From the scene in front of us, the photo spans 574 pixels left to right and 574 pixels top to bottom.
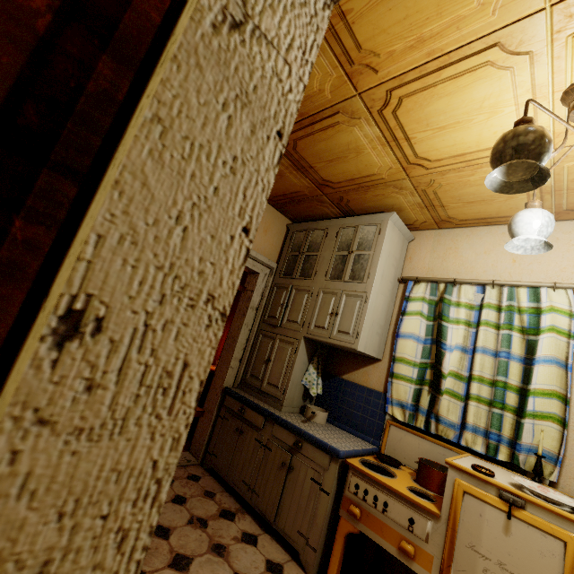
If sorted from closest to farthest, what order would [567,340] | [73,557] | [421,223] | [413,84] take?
[73,557] → [413,84] → [567,340] → [421,223]

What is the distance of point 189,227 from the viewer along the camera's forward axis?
1.39 ft

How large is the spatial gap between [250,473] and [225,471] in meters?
0.34

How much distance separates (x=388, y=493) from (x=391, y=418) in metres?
0.76

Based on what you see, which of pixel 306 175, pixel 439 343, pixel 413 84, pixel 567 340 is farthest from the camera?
pixel 306 175

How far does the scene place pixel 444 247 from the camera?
2740mm

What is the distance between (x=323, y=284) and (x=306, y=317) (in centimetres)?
38

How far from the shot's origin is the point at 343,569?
2092 mm

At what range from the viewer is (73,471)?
0.34m

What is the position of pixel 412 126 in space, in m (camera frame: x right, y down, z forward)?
(0.79, -1.01, 1.81)

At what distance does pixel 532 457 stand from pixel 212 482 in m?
2.55

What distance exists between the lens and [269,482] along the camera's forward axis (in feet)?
7.67

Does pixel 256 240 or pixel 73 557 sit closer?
pixel 73 557

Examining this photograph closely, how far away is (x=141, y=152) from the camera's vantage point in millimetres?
372

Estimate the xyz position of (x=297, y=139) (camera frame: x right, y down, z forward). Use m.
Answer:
(0.08, -1.14, 2.22)

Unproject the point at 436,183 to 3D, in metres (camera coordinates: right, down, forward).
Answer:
(1.16, -0.81, 2.23)

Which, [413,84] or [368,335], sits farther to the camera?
[368,335]

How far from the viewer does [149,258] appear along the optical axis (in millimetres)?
388

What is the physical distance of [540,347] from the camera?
1953 mm

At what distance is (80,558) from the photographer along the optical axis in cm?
35

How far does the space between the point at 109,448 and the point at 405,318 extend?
2.66 m

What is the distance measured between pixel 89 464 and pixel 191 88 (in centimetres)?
52

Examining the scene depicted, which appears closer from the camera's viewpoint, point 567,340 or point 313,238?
point 567,340
